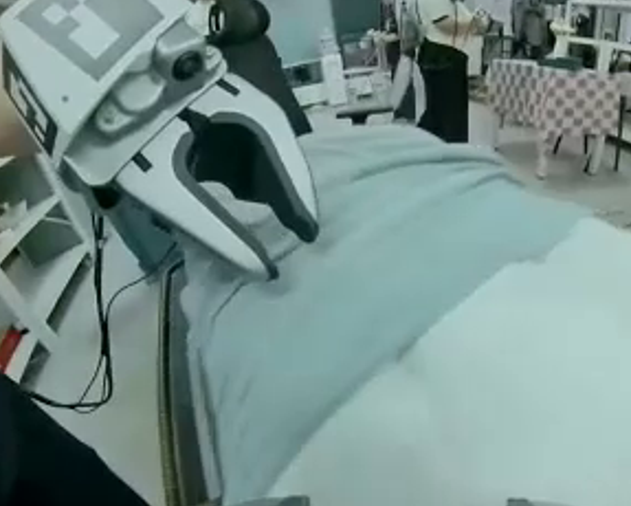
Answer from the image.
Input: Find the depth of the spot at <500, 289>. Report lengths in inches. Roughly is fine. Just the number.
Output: 7
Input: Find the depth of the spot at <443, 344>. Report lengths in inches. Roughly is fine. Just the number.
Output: 6
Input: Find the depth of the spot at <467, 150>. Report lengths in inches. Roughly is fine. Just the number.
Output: 14
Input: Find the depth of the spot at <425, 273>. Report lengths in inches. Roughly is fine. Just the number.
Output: 8
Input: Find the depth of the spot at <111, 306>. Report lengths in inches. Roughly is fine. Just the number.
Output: 78
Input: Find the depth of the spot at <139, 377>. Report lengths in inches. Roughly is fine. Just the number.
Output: 56
